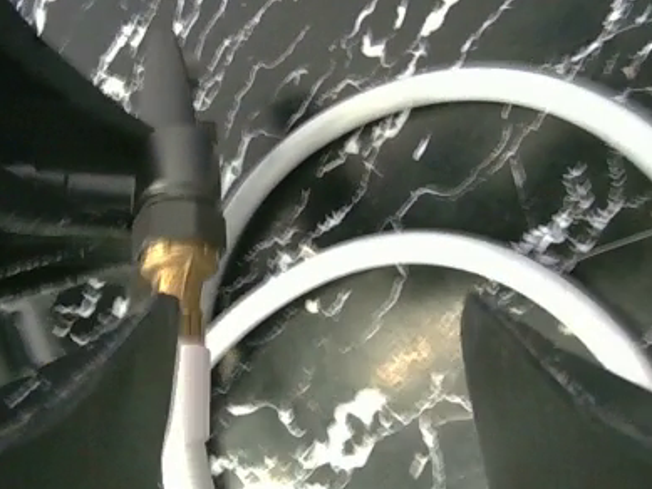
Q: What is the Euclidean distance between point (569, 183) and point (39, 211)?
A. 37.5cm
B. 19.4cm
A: B
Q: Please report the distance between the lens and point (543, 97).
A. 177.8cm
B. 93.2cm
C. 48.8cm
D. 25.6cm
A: D
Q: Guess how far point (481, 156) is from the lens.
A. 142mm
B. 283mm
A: B
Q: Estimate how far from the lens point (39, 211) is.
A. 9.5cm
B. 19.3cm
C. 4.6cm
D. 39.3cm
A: B
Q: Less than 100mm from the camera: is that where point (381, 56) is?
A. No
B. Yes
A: A
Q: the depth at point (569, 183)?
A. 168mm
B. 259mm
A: B
